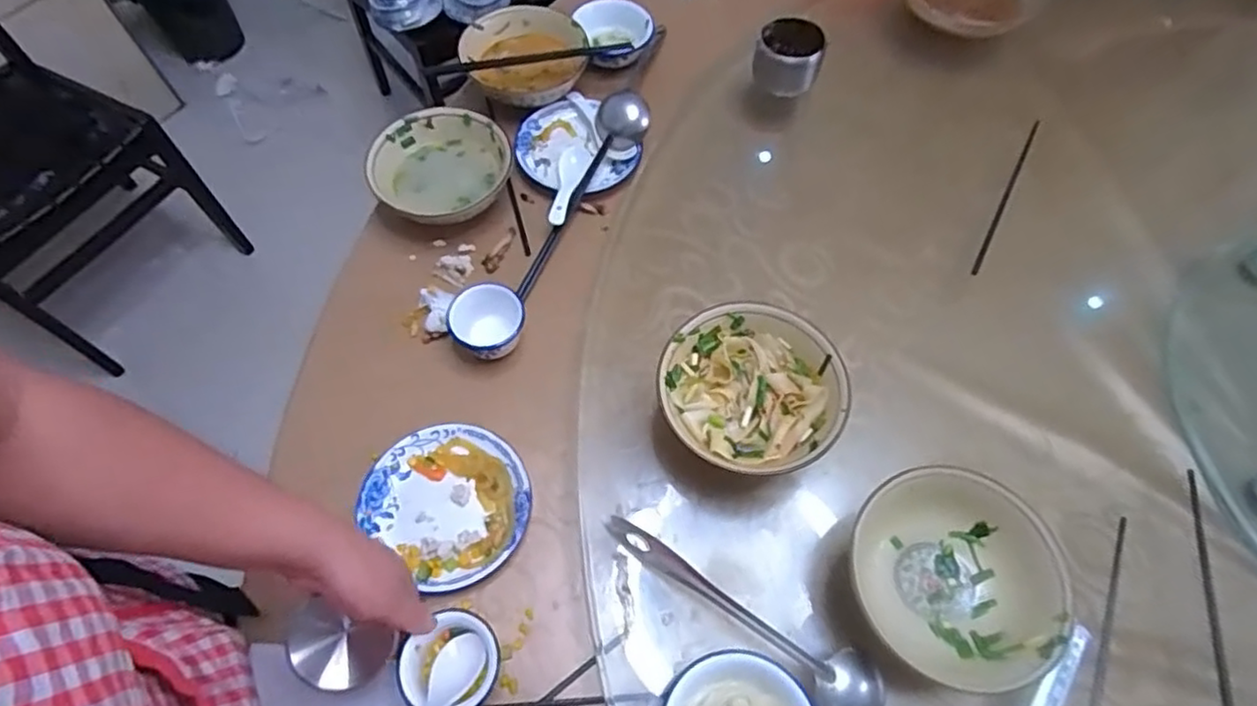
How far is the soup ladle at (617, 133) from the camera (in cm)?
77.8
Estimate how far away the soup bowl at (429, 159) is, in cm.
77.1
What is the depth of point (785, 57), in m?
0.783
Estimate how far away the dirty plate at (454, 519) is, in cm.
61.3
